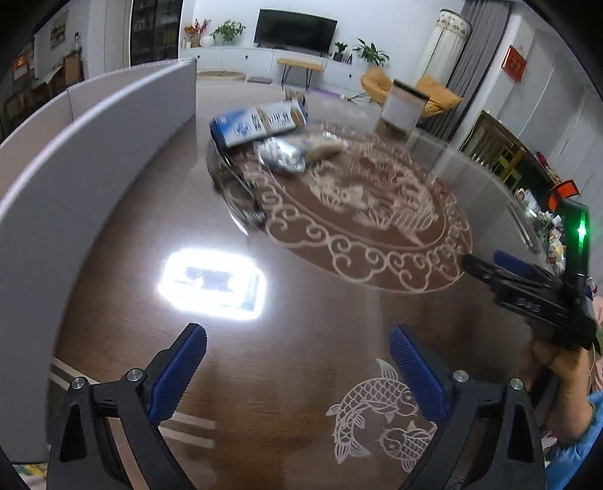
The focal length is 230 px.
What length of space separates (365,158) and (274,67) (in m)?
2.83

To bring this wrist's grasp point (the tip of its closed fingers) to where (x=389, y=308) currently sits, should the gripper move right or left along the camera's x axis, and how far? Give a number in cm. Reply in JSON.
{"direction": "right", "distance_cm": 7.6}

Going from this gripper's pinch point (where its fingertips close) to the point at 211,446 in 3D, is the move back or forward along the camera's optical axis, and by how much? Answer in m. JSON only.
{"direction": "back", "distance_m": 0.032}

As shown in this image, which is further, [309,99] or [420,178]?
[309,99]

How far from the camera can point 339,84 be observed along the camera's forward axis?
7.112ft

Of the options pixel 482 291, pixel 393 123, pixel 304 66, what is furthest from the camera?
pixel 304 66

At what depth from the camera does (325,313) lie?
0.16 metres

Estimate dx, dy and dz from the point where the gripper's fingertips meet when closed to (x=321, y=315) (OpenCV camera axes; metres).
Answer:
(0.018, 0.004, 0.031)

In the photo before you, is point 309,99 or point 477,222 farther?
point 309,99

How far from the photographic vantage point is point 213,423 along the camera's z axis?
0.351 ft

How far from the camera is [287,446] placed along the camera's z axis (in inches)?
4.23

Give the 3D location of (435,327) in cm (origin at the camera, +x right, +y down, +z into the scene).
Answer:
(12.3, 6.0, 17.3)

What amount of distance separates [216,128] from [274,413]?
0.899ft

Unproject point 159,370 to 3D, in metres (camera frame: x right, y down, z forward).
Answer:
(-0.051, 0.041, 0.069)

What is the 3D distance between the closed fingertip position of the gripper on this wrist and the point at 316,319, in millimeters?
33

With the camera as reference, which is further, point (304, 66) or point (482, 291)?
point (304, 66)

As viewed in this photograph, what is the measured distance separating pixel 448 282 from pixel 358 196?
0.14 m

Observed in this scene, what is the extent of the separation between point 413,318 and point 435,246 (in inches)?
4.13

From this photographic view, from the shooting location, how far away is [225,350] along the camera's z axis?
134mm

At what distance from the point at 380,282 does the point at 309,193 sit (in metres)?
0.11

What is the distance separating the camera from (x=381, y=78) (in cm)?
158.2

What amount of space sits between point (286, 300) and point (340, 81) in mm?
2977

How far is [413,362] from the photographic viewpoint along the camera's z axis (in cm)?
8.4

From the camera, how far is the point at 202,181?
211 millimetres

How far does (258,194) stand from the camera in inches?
8.47

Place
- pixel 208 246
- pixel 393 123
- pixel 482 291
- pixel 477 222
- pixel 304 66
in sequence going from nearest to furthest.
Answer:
pixel 208 246 → pixel 482 291 → pixel 477 222 → pixel 393 123 → pixel 304 66

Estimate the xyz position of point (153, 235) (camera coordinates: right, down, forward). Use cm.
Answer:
(-11.9, -2.1, 16.7)
